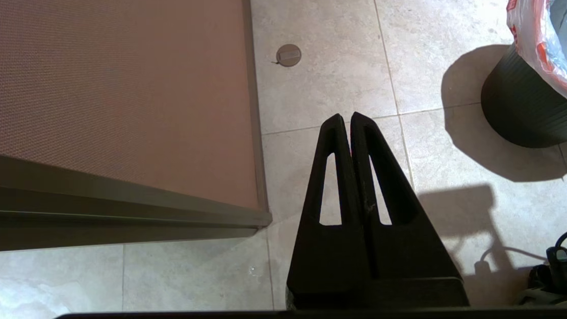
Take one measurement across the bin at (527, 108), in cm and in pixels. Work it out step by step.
Physical size ≈ 17.8 cm
Opposite edges: (489, 75), (564, 141)
Size in the image = √((564 − 489)² + (141 − 75)²) = 100 px
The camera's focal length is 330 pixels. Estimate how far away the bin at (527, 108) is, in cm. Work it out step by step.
Depth = focal length × physical size ÷ size in the image = 330 × 17.8 ÷ 100 = 58.7 cm
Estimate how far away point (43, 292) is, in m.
0.65
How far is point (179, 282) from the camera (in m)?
0.65
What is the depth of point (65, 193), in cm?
17.5
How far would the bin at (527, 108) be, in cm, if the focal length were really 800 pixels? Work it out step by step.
Depth = focal length × physical size ÷ size in the image = 800 × 17.8 ÷ 100 = 142.4 cm
